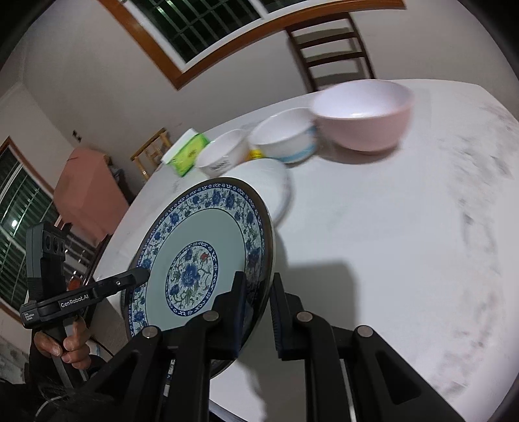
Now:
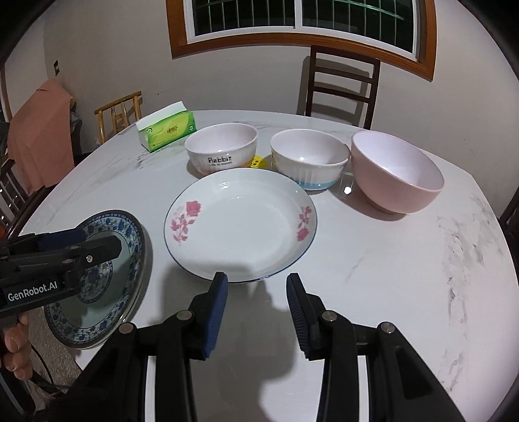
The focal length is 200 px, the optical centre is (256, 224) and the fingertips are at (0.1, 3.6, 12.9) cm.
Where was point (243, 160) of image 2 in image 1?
[240, 157]
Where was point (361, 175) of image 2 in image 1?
[330, 131]
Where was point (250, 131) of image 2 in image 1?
[237, 134]
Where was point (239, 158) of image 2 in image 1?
[236, 157]
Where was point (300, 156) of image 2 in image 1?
[276, 138]
